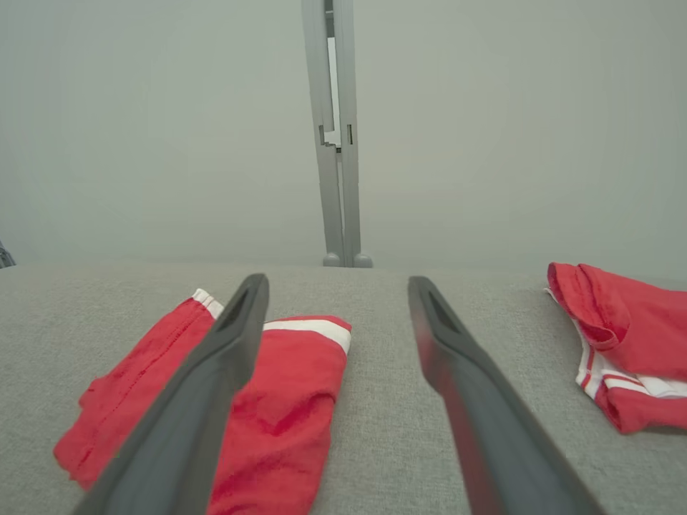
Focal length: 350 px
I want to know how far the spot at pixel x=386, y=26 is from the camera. Maybe 22.1 inches.
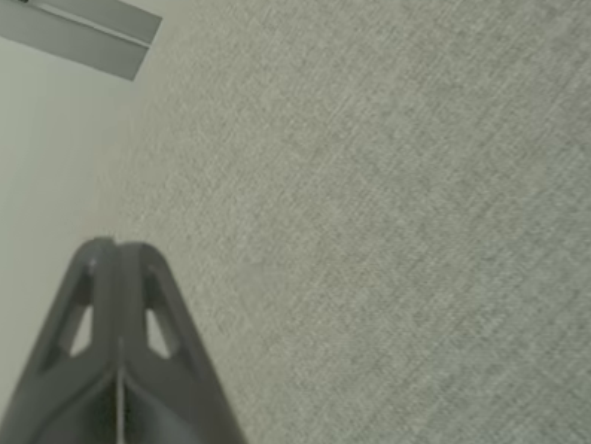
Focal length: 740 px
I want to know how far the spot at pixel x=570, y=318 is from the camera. Maybe 6.7 inches.
